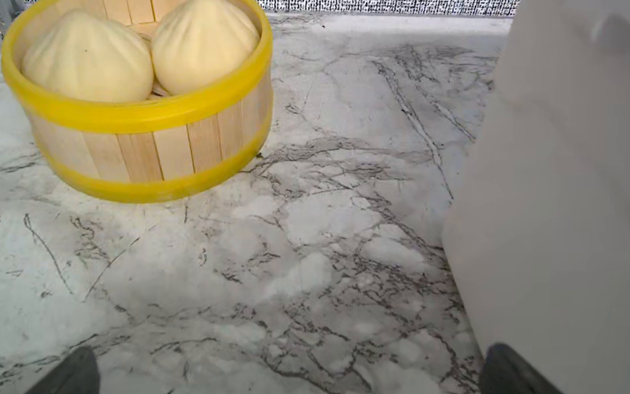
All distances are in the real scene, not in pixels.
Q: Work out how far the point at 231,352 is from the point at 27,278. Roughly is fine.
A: About 113 mm.
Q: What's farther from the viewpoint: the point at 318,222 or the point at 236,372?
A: The point at 318,222.
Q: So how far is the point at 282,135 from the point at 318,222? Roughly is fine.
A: About 74 mm.
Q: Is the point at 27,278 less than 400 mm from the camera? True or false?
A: True.
